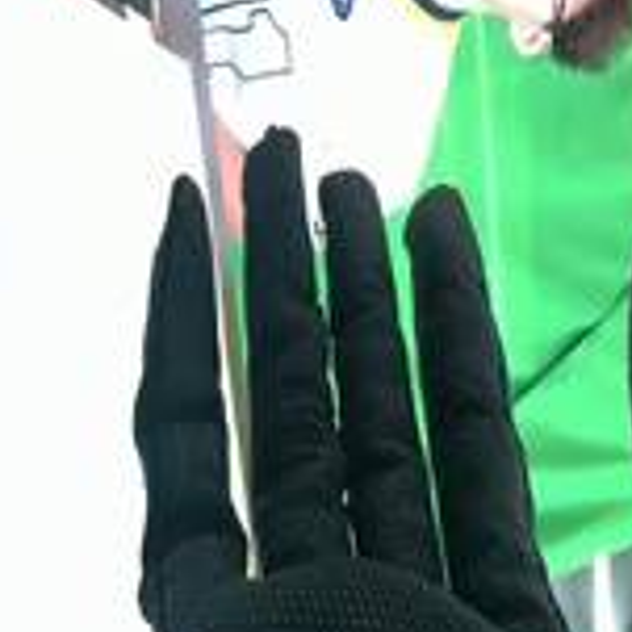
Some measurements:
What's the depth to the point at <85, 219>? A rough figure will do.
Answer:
274mm
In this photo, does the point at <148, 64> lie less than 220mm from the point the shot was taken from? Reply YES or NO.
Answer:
NO
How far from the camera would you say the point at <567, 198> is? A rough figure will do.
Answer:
1358mm
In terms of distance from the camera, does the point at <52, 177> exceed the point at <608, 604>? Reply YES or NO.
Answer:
NO
